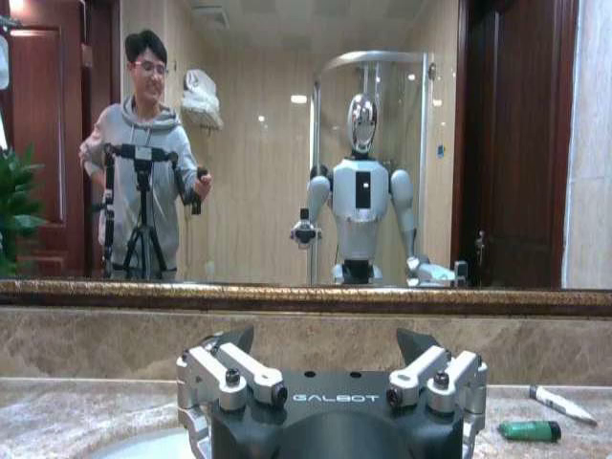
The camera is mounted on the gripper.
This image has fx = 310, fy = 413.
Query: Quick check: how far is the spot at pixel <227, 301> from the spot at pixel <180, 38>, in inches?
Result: Estimated: 48 inches.
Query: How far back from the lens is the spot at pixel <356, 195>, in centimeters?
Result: Close to 104 centimeters.
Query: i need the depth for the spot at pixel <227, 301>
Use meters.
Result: Estimated at 0.55 meters.
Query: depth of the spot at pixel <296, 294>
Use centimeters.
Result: Looks like 55 centimeters.
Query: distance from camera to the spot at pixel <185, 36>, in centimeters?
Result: It's roughly 146 centimeters from the lens.
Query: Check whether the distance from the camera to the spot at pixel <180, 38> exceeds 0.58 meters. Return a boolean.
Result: True
